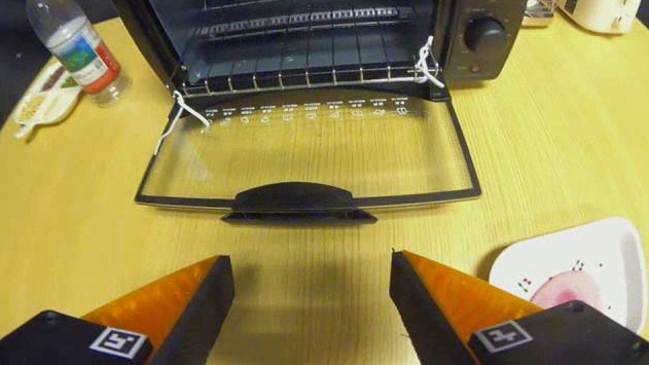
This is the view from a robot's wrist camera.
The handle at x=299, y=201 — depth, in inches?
9.4 in

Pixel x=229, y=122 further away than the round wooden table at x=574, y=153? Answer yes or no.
Yes

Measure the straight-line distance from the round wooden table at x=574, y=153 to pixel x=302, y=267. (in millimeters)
280 mm

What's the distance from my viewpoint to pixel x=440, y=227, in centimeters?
25.4 cm

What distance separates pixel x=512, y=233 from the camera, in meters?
0.238 m

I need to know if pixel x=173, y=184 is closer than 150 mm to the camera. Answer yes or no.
No

